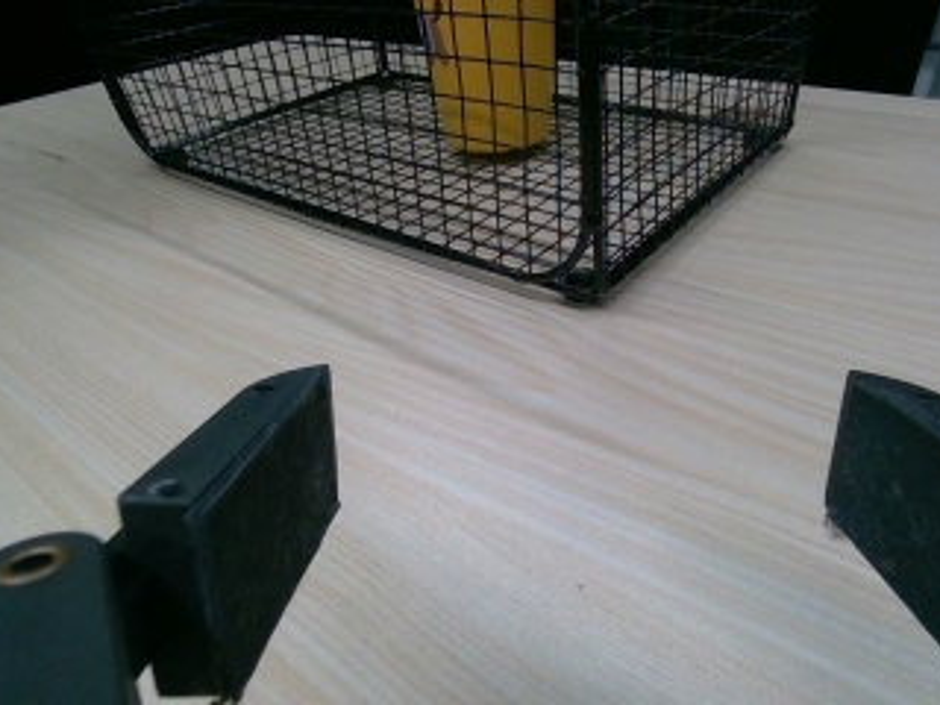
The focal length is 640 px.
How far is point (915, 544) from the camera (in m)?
0.079
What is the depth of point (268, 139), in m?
0.411
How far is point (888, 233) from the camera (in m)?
0.269
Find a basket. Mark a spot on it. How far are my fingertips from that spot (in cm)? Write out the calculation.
Where the fingertips would meet: at (569, 389), depth ≈ 11.2 cm
Basket: at (512, 136), depth ≈ 34.9 cm
Forward = object depth - fingertip depth = 34.9 - 11.2 = 23.7 cm
Right of the fingertips ≈ -1.2 cm
Down from the fingertips ≈ -12.4 cm
Total distance = √(forward² + right² + down²) = √(23.7² + (-1.2)² + (-12.4)²) = 26.8 cm
